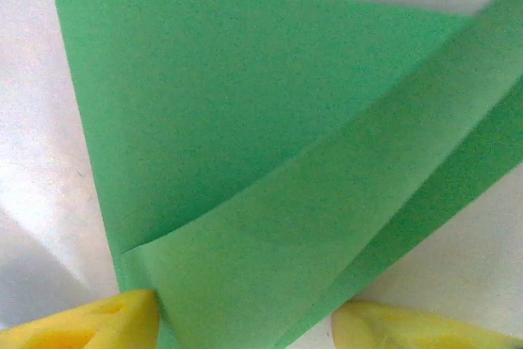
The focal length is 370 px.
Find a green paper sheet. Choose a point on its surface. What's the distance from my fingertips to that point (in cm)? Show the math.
Where the fingertips would meet: pixel (255, 308), depth ≈ 9.4 cm
Green paper sheet: pixel (282, 140), depth ≈ 6.8 cm
Ahead = object depth - fingertip depth = 6.8 - 9.4 = -2.6 cm
Right of the fingertips ≈ 0.5 cm
Down from the fingertips ≈ -4.0 cm
Total distance = √(ahead² + right² + down²) = √((-2.6)² + 0.5² + (-4.0)²) = 4.8 cm
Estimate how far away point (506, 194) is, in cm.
6.1
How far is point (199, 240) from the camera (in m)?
0.082
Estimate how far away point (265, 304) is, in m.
0.086
